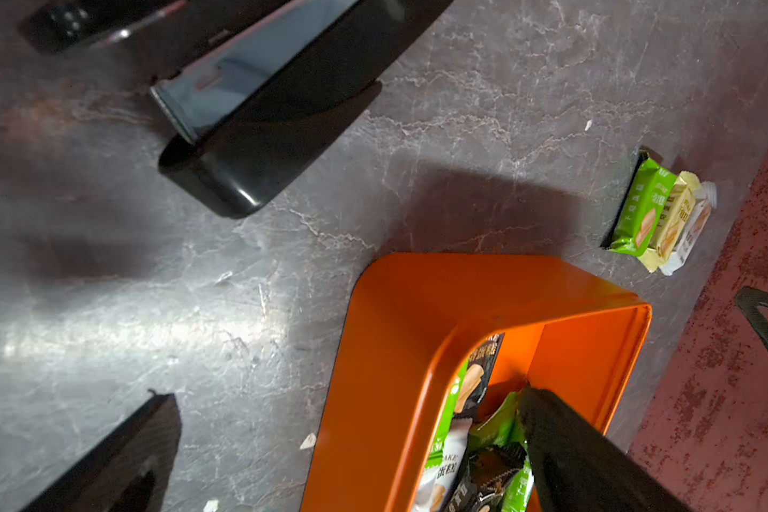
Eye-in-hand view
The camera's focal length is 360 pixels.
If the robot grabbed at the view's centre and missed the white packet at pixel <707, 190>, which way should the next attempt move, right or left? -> right
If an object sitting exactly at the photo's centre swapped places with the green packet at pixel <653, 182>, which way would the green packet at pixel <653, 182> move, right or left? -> left
